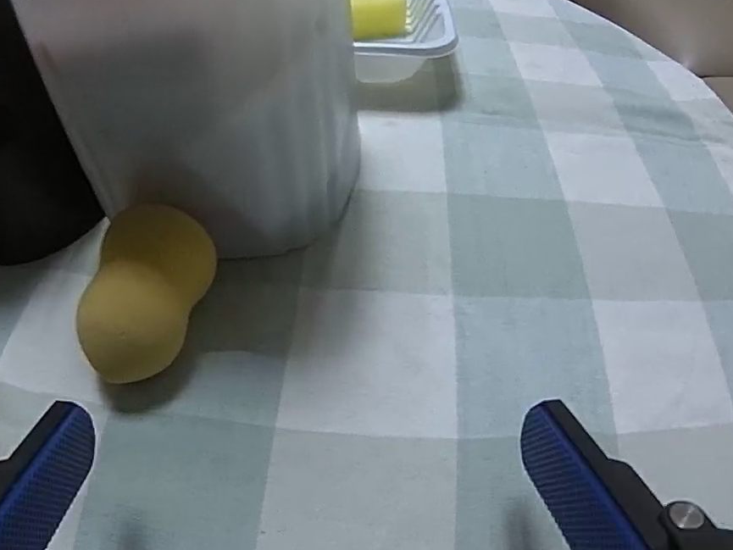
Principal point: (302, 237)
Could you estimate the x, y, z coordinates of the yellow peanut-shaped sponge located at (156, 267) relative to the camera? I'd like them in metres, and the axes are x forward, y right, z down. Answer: [0.151, -0.045, 0.003]
